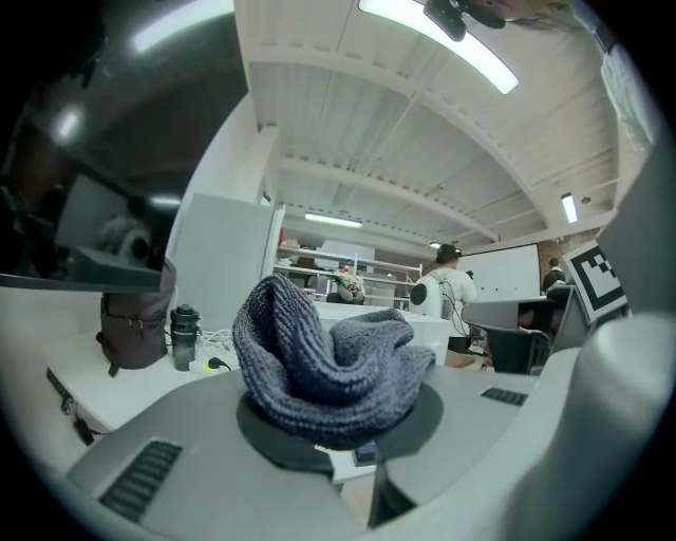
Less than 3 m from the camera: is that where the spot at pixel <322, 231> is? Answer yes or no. no
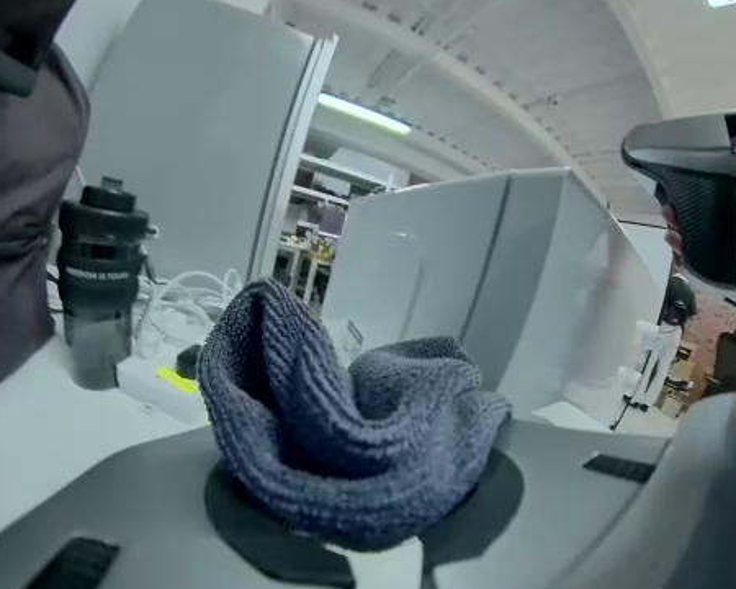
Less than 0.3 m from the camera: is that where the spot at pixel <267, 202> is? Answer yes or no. no
